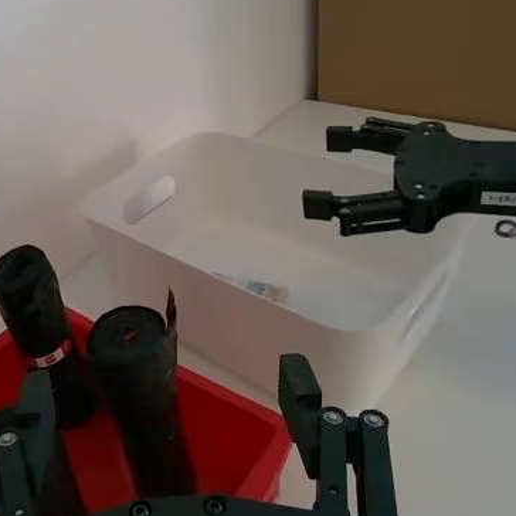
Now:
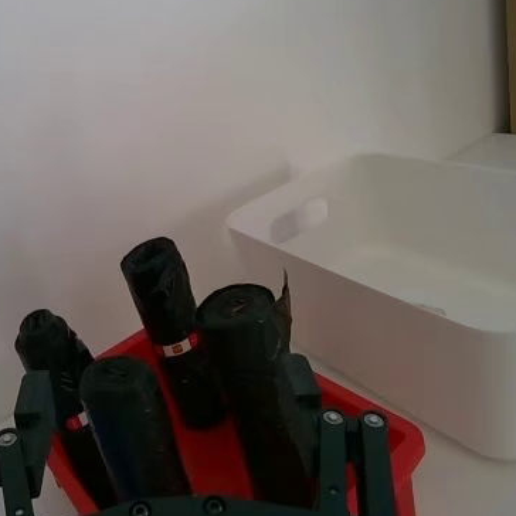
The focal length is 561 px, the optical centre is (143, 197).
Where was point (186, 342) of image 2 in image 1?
[59, 351]
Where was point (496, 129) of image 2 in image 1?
[306, 96]
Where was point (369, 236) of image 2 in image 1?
[210, 209]
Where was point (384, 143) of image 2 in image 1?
[218, 114]
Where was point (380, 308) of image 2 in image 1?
[245, 304]
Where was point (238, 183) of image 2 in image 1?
[87, 162]
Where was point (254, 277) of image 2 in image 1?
[112, 264]
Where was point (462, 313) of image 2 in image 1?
[296, 284]
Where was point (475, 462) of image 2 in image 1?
hidden
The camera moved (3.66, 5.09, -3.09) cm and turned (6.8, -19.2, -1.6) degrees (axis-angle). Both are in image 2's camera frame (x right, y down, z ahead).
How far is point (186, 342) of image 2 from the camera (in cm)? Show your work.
Match in image 1: (59, 351)
Lens distortion: small
With the camera's turn undone = (59, 351) rotated by (-6.8, 19.2, 1.6) degrees = (244, 427)
Shift in y = 427 - 342 = 85 px
Pixels from centre = 427 - 197 = 230 px
Depth = (focal length * move down - pixels from centre * move ahead) / shift = (561 * 5.09 - 230 * (-3.09)) / 85 = (2855.49 - (-710.7)) / 85 = 3566.19 / 85 = 42.0 cm
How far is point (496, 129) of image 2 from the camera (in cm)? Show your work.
Match in image 1: (306, 96)
Lens distortion: too large to triangulate
Estimated depth ~ 84.7 cm
